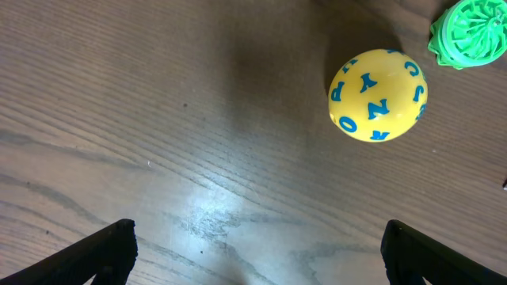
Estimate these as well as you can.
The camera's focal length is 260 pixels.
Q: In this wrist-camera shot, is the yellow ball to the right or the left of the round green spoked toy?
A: left
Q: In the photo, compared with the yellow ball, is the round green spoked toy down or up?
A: up
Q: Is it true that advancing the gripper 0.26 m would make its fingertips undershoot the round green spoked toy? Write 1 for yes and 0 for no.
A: 0
